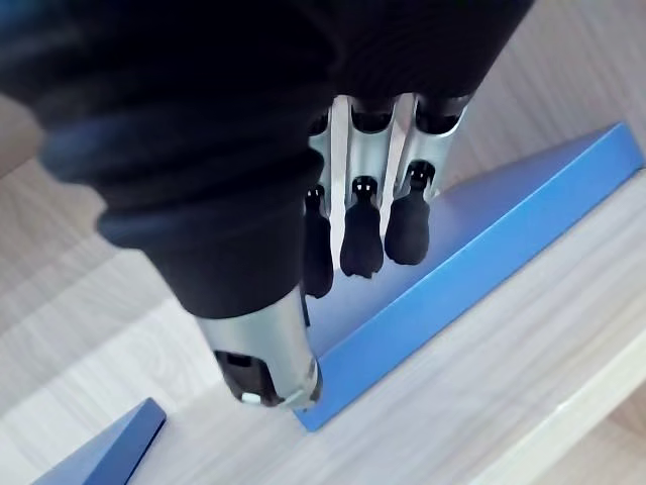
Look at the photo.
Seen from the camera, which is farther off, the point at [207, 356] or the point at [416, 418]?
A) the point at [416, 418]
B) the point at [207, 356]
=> B
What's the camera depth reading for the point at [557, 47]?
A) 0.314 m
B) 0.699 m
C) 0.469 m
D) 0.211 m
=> D
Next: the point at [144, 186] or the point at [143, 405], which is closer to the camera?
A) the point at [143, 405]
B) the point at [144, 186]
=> B
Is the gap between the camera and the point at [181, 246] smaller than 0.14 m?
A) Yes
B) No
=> A
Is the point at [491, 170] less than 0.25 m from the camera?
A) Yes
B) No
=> B
